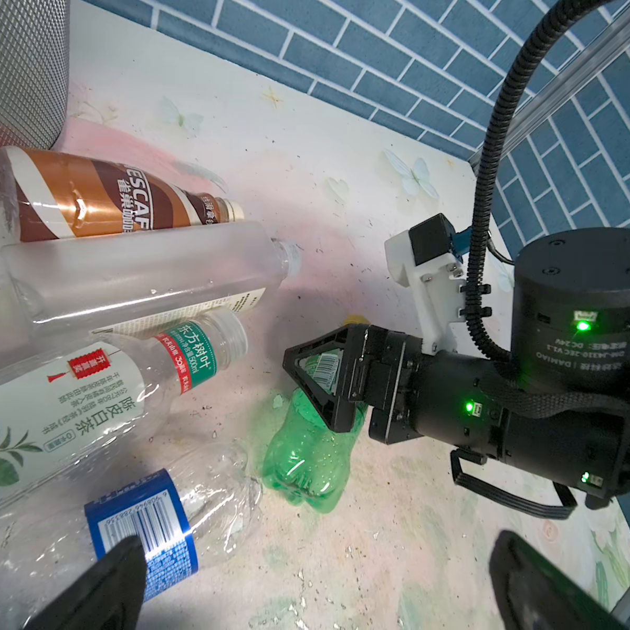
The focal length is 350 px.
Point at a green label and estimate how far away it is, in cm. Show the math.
Location: (185, 339)
Edges: (176, 326), (202, 381)
Apparent size = √((202 − 176)² + (381 − 326)²) = 61 px
Actual size ≈ 3.8 cm
Depth = focal length × actual size ÷ apparent size = 350 × 3.8 ÷ 61 = 21.8 cm
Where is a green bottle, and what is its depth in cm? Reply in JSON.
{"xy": [307, 460], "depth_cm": 26.1}
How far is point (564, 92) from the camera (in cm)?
63.7
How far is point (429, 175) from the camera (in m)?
0.617
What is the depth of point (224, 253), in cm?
26.2
